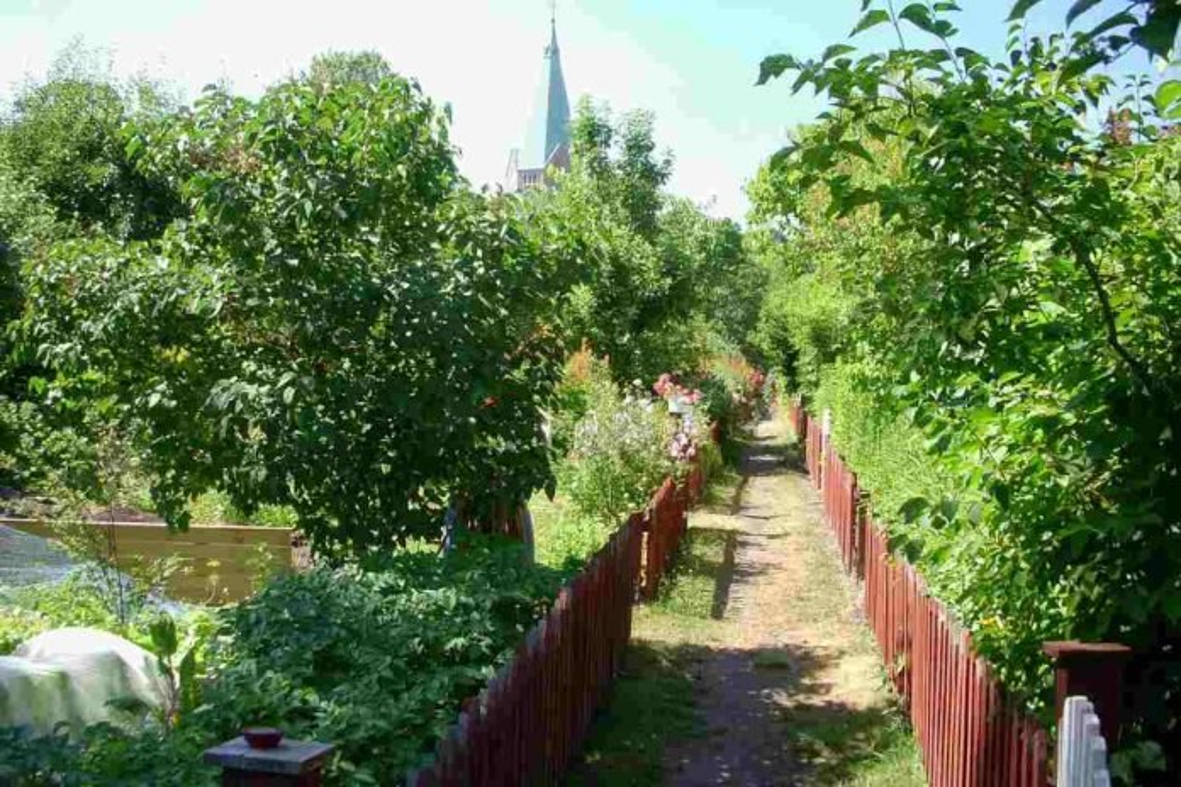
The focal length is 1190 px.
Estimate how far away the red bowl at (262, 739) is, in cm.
289.1
